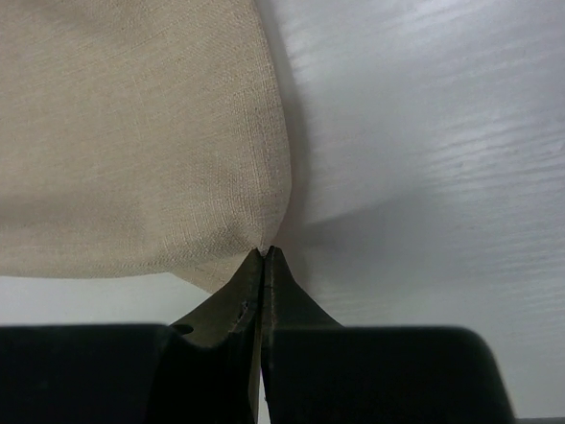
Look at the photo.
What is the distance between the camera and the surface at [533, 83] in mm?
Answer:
122 millimetres.
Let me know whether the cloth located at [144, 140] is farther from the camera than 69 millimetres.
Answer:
Yes.
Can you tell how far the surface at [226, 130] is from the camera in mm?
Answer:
147 millimetres.
